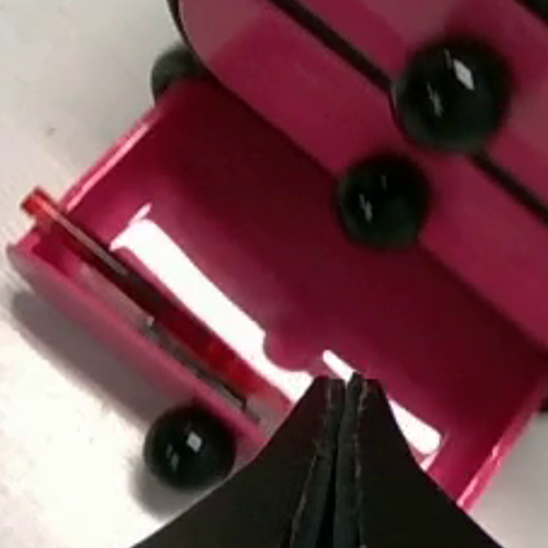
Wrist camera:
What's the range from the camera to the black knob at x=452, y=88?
22.7 cm

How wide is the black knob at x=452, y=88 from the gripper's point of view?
2.7 cm

